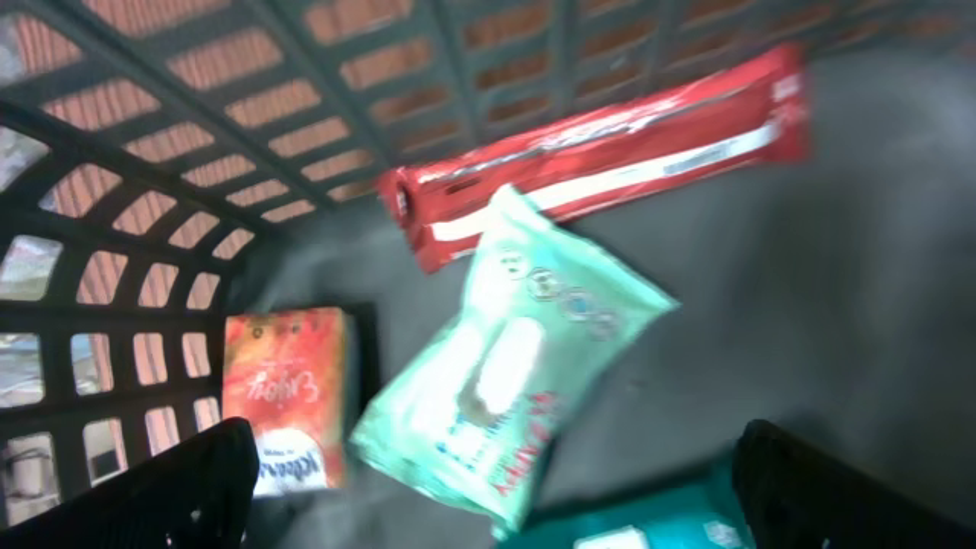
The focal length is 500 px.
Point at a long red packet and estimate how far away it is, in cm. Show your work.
Pixel: (612, 145)
Edge pixels: (398, 226), (802, 97)
Size in the image = √((802 - 398)² + (226 - 97)²) = 424 px
Actual size ≈ 17.4 cm
Depth = focal length × actual size / size in the image = 500 × 17.4 / 424 = 20.5 cm
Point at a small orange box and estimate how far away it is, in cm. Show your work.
Pixel: (282, 398)
Edge pixels: (281, 493), (290, 311)
Size in the image = √((290 - 281)² + (493 - 311)²) = 182 px
Actual size ≈ 7.3 cm
Depth = focal length × actual size / size in the image = 500 × 7.3 / 182 = 20.1 cm
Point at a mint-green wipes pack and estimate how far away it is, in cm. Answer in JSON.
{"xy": [504, 351], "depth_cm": 19.4}
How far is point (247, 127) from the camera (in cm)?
15.5
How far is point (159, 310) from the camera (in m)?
0.198
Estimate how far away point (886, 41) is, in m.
0.209
